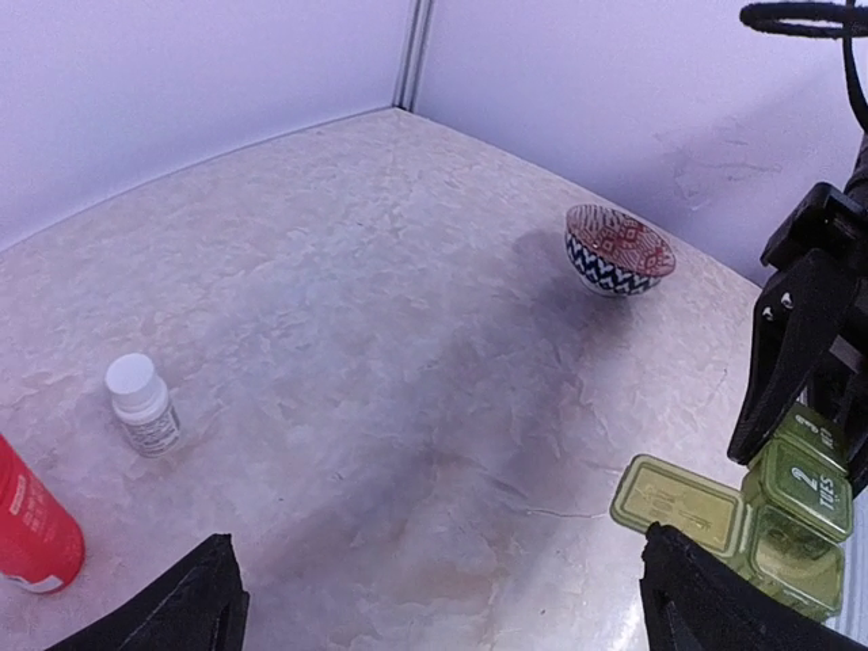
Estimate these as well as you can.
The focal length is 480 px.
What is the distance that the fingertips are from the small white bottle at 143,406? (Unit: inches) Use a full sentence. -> Right now, the small white bottle at 143,406 is 7.7 in from the gripper tips.
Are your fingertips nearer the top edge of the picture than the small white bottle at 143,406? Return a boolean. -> False.
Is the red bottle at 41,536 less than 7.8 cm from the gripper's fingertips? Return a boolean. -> False
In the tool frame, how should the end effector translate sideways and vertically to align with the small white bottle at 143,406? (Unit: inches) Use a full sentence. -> To line the gripper up with the small white bottle at 143,406 in its own frame, it should move 6.0 in left and 1.8 in down.
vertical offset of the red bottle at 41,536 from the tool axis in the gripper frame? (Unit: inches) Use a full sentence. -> The gripper's vertical error to the red bottle at 41,536, expressed in its own frame, is 2.5 in down.
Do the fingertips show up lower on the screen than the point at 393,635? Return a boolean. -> False.
